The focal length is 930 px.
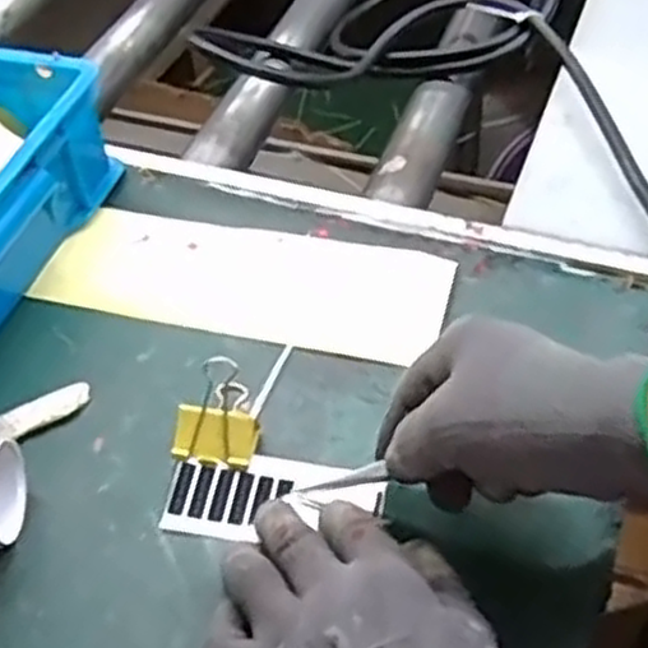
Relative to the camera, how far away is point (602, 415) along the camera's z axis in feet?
1.099

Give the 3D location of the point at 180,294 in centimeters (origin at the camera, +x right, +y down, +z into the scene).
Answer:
(-8.7, -1.9, 55.9)

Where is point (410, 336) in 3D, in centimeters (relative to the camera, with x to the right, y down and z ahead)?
(4.9, 0.6, 53.6)

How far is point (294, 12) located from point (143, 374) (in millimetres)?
490

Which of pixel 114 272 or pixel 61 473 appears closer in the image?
pixel 61 473

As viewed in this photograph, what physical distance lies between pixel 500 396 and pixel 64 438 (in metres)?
0.245

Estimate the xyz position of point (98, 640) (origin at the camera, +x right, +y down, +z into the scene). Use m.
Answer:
(-0.100, 0.140, 0.422)

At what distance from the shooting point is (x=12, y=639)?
42.4cm

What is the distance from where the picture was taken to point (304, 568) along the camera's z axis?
38.9 cm

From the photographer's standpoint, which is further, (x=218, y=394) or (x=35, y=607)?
(x=218, y=394)

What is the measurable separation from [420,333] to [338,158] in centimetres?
54.5

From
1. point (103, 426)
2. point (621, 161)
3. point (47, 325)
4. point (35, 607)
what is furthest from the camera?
point (621, 161)

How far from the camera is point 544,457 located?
352 mm

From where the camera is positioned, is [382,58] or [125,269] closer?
[125,269]

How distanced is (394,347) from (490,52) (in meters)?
0.324

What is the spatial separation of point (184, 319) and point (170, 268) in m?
0.038

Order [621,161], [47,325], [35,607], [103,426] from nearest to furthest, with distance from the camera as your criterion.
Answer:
[35,607]
[103,426]
[47,325]
[621,161]

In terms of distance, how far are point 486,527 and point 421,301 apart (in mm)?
152

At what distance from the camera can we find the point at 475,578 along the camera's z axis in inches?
16.97

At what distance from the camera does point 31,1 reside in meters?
0.890

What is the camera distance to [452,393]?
0.374 m

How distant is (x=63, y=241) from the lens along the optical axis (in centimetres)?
58.3

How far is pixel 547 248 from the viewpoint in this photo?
595 mm
